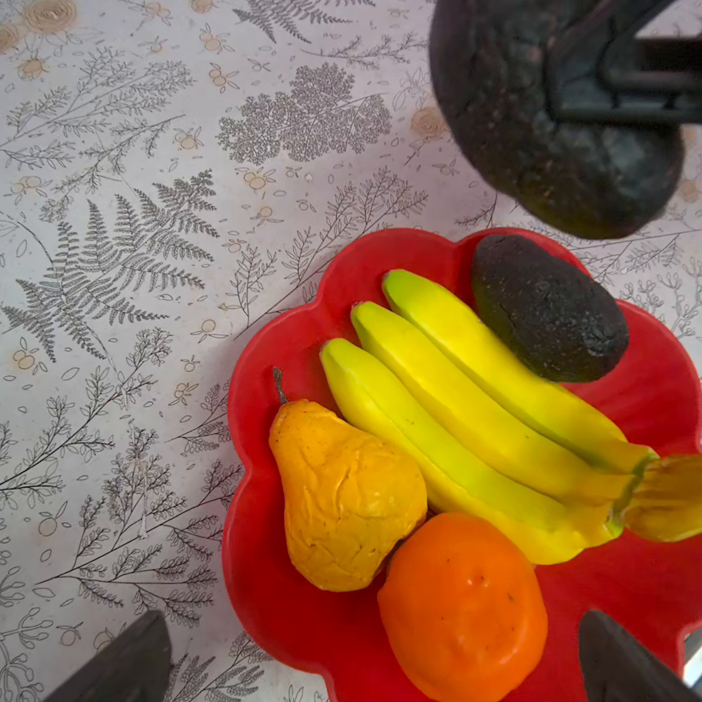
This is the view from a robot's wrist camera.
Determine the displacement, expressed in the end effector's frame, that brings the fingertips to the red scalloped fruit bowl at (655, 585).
13.0cm to the right; 8.5cm down; 7.6cm forward
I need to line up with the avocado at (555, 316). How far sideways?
8.3cm to the right
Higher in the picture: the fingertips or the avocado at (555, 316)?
the avocado at (555, 316)
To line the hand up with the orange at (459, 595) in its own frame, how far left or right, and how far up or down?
2.9cm to the right; 5.7cm down
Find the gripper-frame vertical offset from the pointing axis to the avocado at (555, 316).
2.2cm up
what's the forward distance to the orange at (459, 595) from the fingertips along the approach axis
5.0cm
